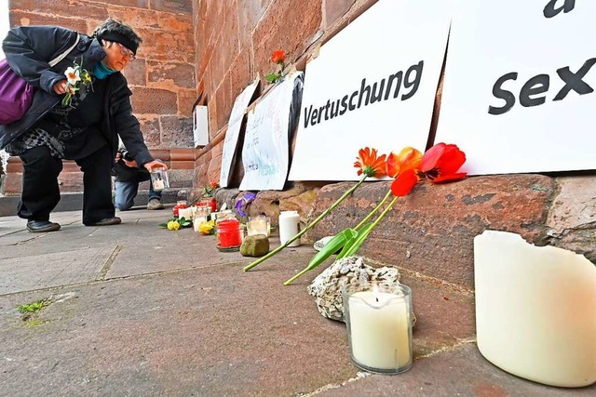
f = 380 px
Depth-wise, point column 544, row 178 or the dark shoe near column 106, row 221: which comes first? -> point column 544, row 178
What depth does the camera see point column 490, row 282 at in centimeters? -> 66.3 cm
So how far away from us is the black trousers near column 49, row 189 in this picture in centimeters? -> 241.7 cm
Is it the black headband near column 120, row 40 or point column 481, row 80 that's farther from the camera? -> the black headband near column 120, row 40
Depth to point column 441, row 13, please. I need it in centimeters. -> 107.7 cm
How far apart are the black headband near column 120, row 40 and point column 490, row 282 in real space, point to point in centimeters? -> 233.8 cm
